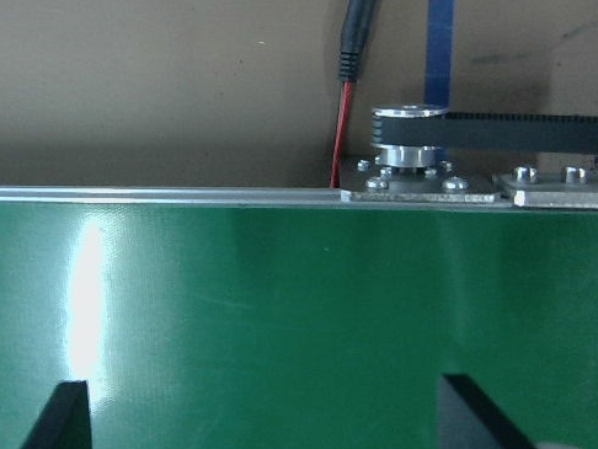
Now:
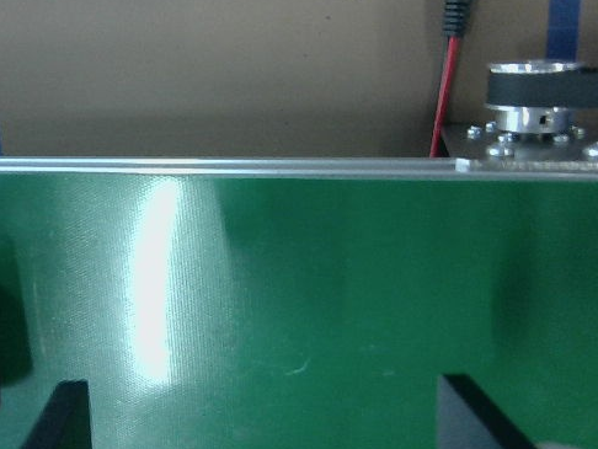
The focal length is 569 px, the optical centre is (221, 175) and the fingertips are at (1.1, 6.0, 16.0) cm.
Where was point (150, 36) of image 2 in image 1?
[82, 73]
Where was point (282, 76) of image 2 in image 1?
[202, 112]
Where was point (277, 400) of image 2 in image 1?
[226, 402]
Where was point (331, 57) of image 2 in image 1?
[244, 96]
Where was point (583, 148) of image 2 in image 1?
[443, 181]
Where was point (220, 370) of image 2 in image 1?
[172, 377]
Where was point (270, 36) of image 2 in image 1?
[190, 76]
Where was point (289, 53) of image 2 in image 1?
[208, 91]
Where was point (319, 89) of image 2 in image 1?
[234, 124]
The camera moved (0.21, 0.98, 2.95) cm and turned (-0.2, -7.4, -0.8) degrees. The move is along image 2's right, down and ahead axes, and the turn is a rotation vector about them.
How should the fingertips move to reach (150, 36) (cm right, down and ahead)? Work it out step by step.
Same point in image 1: (82, 73)
Lens distortion: small
Corrected for the turn = (82, 73) rotated by (0.2, 7.4, 0.8) degrees = (159, 72)
Shift in y = 72 - 36 = 36 px
Pixels from centre = 72 - 175 = -103 px
Depth = (focal length * move down - pixels from centre * move ahead) / shift = (569 * 0.98 - (-103) * 2.95) / 36 = (557.62 - (-303.85)) / 36 = 861.47 / 36 = 23.9 cm
Right of the camera = (x - centre x) * depth / focal length = (150 - 221) * 23.9 / 569 = -3.0 cm
Down from the camera = (y - centre y) * depth / focal length = (36 - 175) * 23.9 / 569 = -5.8 cm
Offset = (right, down, depth) - fingertips = (-3.0, -5.8, 23.9) - (1.1, 6.0, 16.0) = (-4.1, -11.8, 7.9) cm
If I closed now, would that point be between the fingertips? no
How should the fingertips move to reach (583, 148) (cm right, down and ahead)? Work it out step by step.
Same point in image 1: (443, 181)
Lens distortion: small
Corrected for the turn = (443, 181) rotated by (0.2, 7.4, 0.8) degrees = (533, 183)
Shift in x = 533 - 583 = -50 px
Pixels from centre = 533 - 221 = 312 px
Depth = (focal length * move right - pixels from centre * move ahead) / shift = (569 * 0.21 - 312 * 2.95) / (-50) = (119.49 - 920.4) / (-50) = -800.91 / (-50) = 16.0 cm
Right of the camera = (x - centre x) * depth / focal length = (583 - 221) * 16.0 / 569 = 10.2 cm
Down from the camera = (y - centre y) * depth / focal length = (148 - 175) * 16.0 / 569 = -0.8 cm
Offset = (right, down, depth) - fingertips = (10.2, -0.8, 16.0) - (1.1, 6.0, 16.0) = (9.1, -6.8, 0.0) cm
If I closed now, would that point be between the fingertips? no
